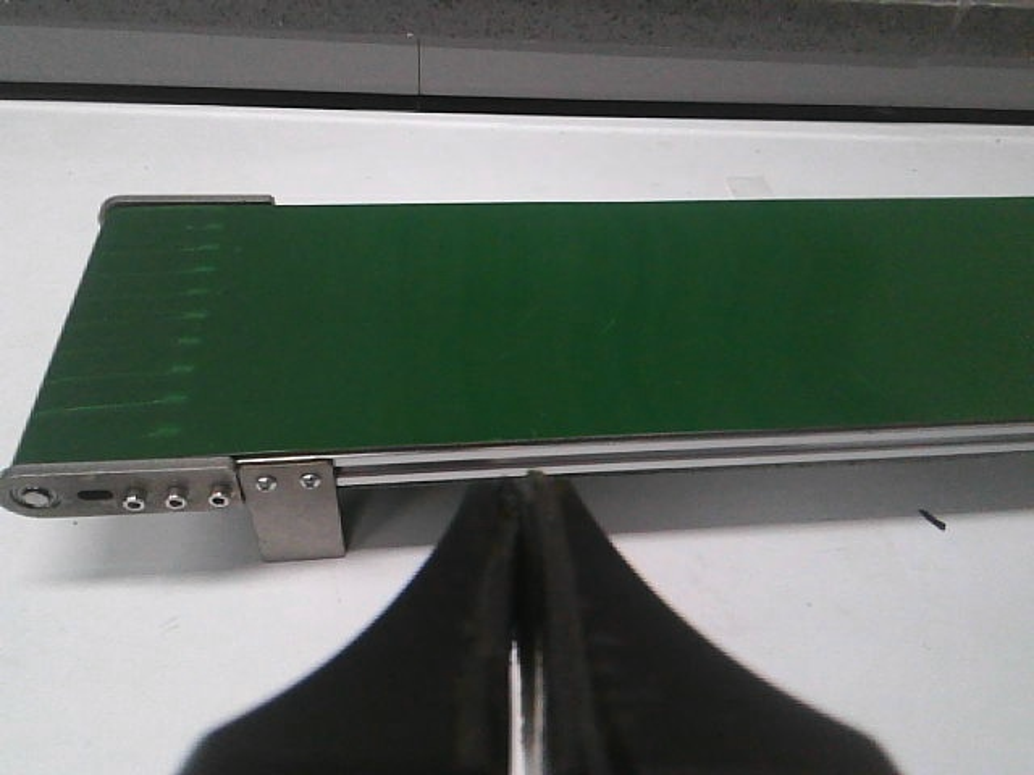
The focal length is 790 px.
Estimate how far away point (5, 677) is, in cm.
29.5
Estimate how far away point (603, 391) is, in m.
0.32
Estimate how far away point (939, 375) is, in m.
0.34
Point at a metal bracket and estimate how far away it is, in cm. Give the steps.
Pixel: (293, 504)
Endpoints: (251, 514), (340, 507)
Size in the image = √((340 - 251)² + (514 - 507)²) = 89 px
Physical size ≈ 3.3 cm
Depth = focal length × physical size / size in the image = 790 × 3.3 / 89 = 29.3 cm
